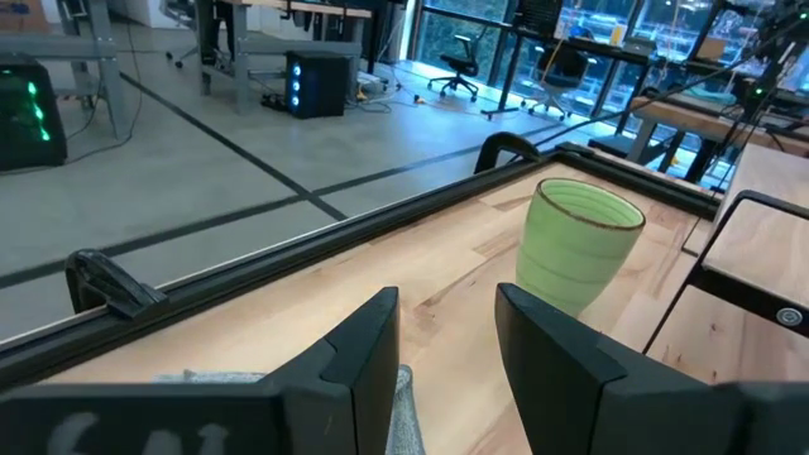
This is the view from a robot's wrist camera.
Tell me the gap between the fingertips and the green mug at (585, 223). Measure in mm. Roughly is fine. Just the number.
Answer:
227
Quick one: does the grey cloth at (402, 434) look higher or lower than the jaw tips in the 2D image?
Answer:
lower
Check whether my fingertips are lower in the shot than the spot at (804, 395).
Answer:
no
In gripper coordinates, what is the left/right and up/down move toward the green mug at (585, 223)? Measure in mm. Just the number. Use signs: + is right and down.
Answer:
120, 41
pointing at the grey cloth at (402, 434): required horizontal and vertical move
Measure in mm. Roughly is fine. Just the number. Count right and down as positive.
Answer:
-14, 136
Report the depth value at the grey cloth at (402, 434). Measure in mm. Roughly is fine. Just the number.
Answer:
236
